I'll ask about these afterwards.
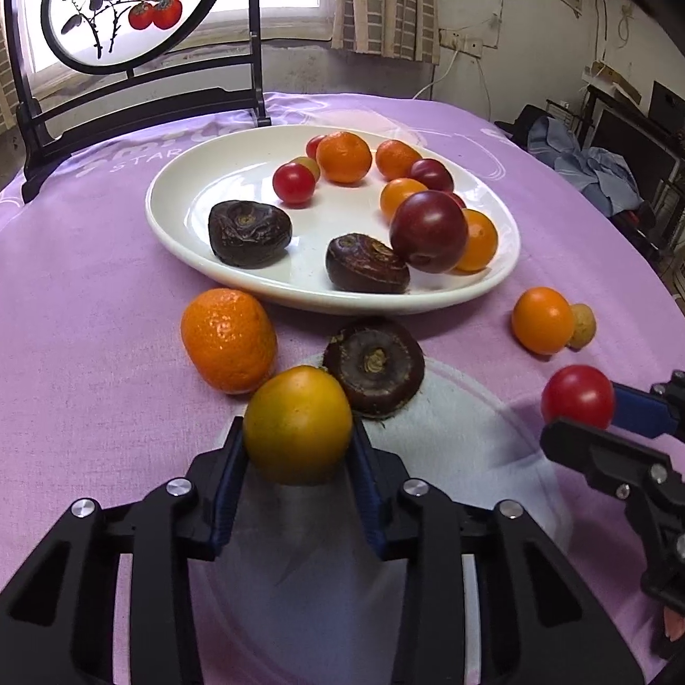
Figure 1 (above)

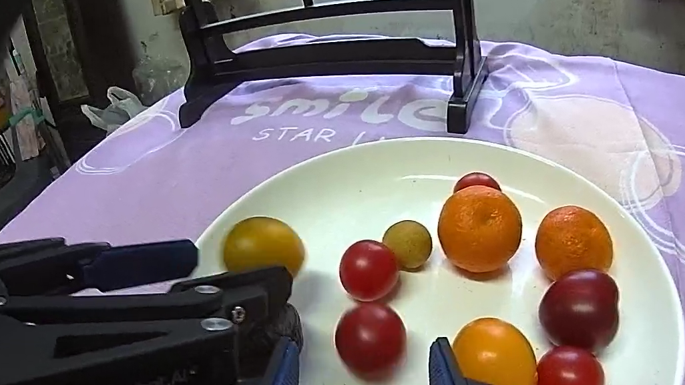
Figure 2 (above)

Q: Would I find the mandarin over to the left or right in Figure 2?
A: right
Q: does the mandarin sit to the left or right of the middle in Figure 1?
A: left
